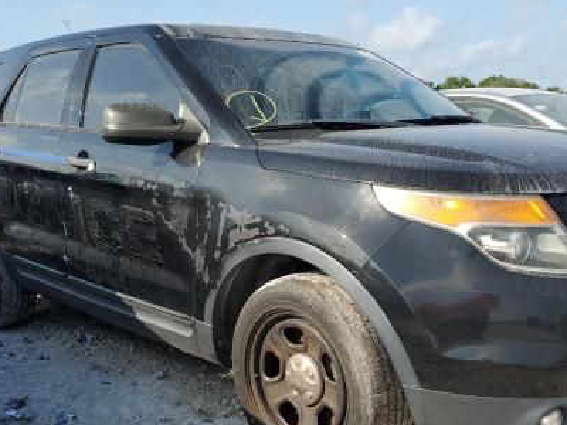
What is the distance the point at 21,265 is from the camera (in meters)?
4.13

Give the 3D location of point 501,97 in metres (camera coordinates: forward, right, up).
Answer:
(5.83, 1.85, 0.98)

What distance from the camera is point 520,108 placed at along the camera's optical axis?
18.3ft

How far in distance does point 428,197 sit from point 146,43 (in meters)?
1.70

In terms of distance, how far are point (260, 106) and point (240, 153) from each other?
13.4 inches

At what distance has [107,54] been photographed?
355 cm

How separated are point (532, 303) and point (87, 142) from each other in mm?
2310

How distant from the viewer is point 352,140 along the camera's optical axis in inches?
104

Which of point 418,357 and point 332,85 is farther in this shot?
point 332,85

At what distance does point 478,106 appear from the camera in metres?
5.86

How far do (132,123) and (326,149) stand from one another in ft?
2.63

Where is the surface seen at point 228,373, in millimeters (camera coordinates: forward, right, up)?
(3694, -291, -863)

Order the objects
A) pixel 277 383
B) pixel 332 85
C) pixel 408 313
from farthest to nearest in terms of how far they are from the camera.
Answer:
pixel 332 85 > pixel 277 383 > pixel 408 313

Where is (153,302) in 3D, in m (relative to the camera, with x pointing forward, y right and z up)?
(3.14, -0.58, -0.41)

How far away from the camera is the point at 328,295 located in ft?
7.78

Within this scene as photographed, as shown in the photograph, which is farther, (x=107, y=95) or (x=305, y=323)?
(x=107, y=95)

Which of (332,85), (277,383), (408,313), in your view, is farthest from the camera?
(332,85)

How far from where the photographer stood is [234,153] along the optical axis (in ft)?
8.99

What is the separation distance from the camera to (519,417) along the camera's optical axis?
2.08m

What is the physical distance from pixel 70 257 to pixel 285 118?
144cm

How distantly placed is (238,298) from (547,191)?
1.28 meters

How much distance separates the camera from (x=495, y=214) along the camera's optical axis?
6.89 ft
